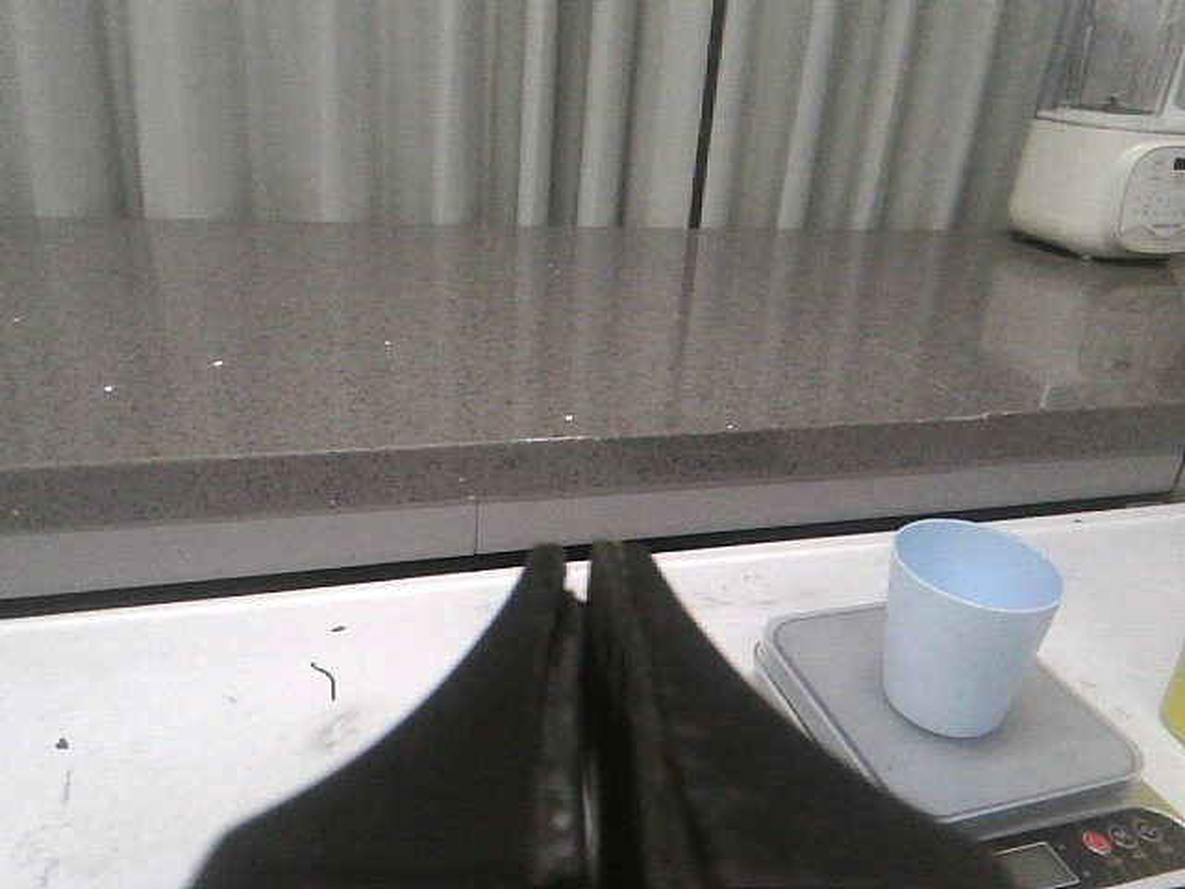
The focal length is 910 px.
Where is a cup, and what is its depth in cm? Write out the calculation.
Position in the image: (972, 671)
Edge pixels: (958, 735), (982, 525)
Apparent size = sqrt((982 - 958)**2 + (735 - 525)**2) = 211 px
True size ~ 10.0 cm
Depth = focal length * true size / apparent size = 910 * 10.0 / 211 = 43.1 cm
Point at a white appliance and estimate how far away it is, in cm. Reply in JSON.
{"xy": [1100, 176], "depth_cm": 115.3}
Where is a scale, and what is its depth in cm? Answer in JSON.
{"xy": [1047, 788], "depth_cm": 41.3}
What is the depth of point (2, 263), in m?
0.85
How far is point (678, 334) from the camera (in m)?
0.79
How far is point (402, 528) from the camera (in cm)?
58.5
